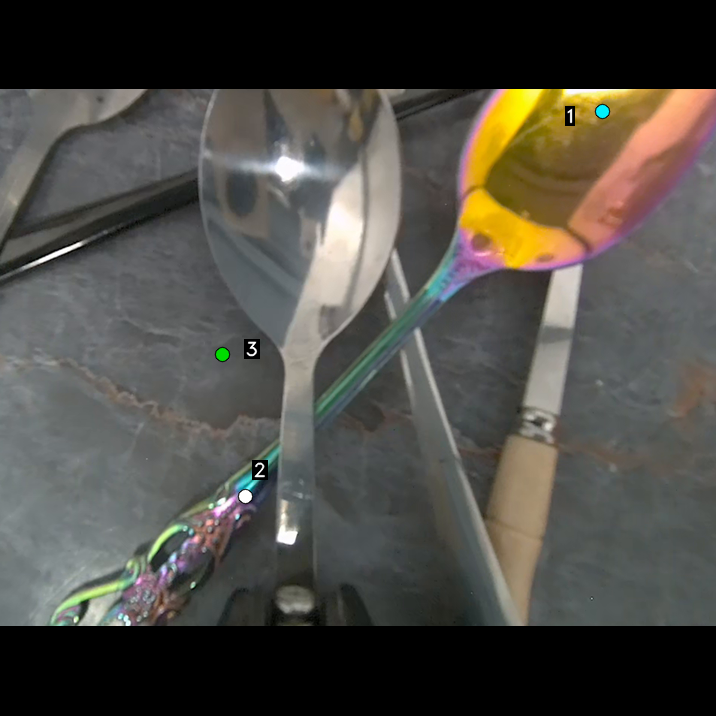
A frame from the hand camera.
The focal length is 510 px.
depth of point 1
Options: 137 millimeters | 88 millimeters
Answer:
88 millimeters
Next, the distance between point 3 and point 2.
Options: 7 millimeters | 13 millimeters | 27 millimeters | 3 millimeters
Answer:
27 millimeters
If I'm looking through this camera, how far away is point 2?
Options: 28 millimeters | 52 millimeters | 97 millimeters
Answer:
97 millimeters
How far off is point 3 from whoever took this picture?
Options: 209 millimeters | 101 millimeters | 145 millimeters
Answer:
101 millimeters
